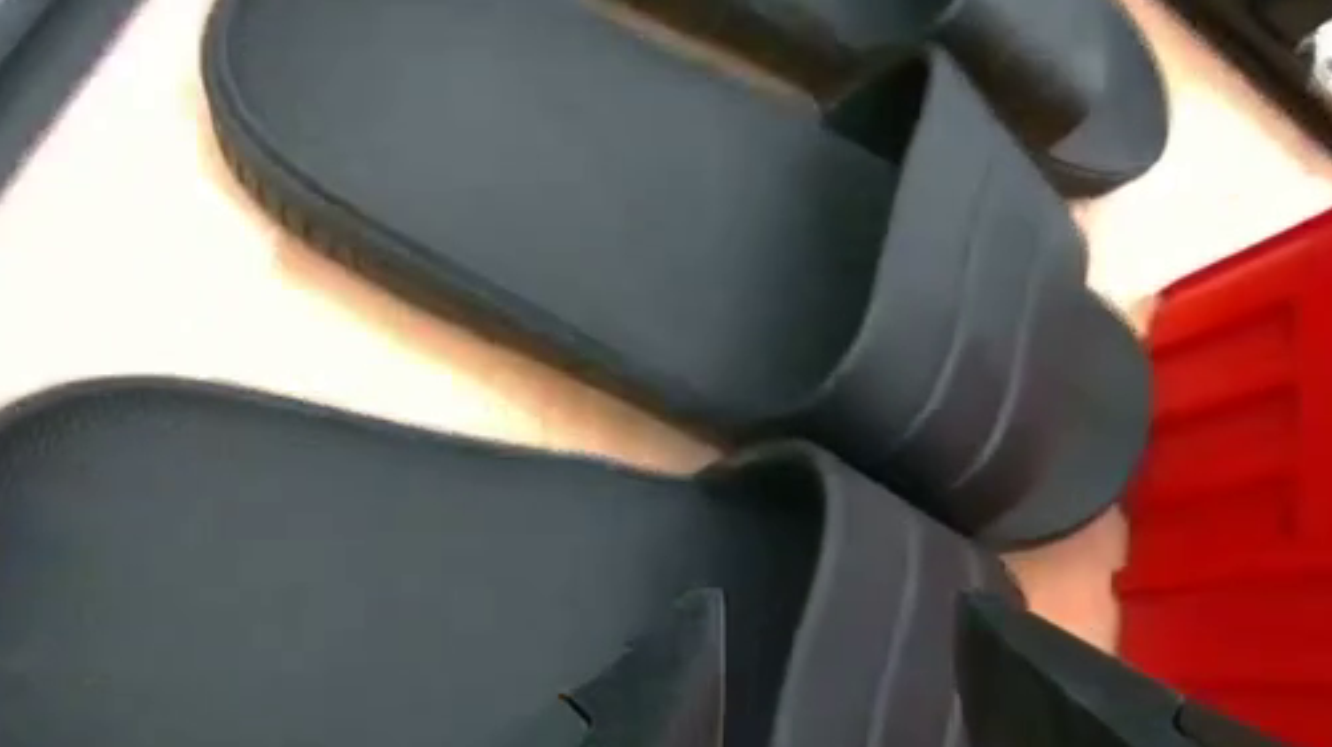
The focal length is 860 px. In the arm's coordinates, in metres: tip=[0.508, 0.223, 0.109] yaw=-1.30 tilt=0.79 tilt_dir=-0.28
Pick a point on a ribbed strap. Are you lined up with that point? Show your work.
Ribbed strap: pixel (897, 687)
Spot straight below the gripper: (629, 664)
Offset right in the picture ≈ 0.044 m
Offset up in the picture ≈ -0.005 m
Picture right, in the arm's axes = (cos(yaw), sin(yaw)) = (cos(-1.30), sin(-1.30)) = (0.267, -0.964)
Picture up, in the arm's axes = (-sin(yaw), cos(yaw)) = (0.964, 0.267)
Move = offset right × picture right + offset up × picture up = 0.044 × (0.267, -0.964) + (-0.005) × (0.964, 0.267) = (0.007, -0.044) m
Goal = tip + move = (0.508, 0.223) + (0.007, -0.044) = (0.515, 0.179) m
Length of the move = √(0.007² + (-0.044)²) = 0.045 m
Lined up (within 0.02 m)? 0.045 ≥ 0.02, so no
